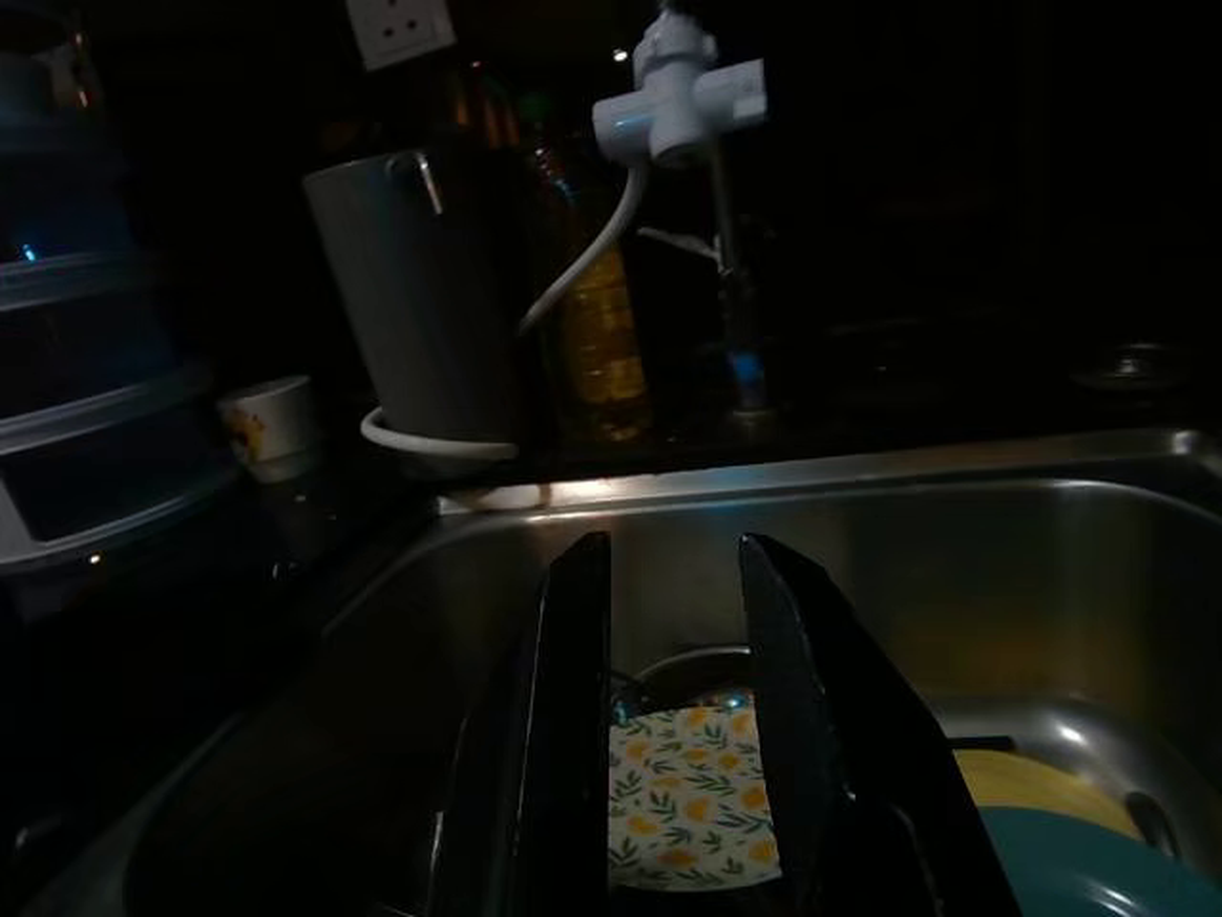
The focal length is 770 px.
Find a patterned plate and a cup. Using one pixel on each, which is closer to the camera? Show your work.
Patterned plate: pixel (690, 816), depth ≈ 43.4 cm
Cup: pixel (270, 415), depth ≈ 69.0 cm
Compare the depths: 43.4 < 69.0
Answer: patterned plate
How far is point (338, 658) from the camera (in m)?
0.485
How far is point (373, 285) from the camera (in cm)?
56.6
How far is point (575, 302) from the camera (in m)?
0.598
